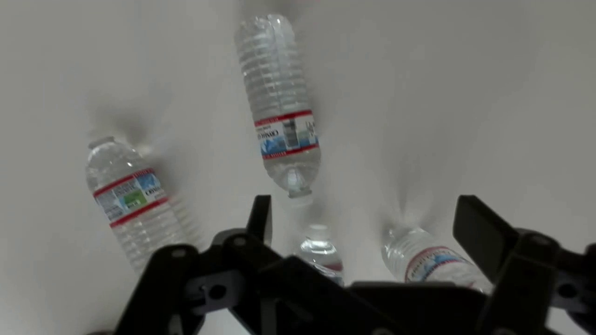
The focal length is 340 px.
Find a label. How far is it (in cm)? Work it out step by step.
Position in the image: (286, 135)
Edge pixels: (259, 140), (314, 128)
Size in pixels = √((314 − 259)² + (140 − 128)²) = 56 px
True size ≈ 5.9 cm
Distance = focal length × true size ÷ size in pixels = 340 × 5.9 ÷ 56 = 35.8 cm
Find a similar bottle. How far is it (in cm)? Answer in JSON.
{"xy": [421, 261], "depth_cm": 30.3}
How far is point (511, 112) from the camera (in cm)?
40.6
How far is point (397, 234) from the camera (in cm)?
39.7
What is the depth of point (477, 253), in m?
0.141
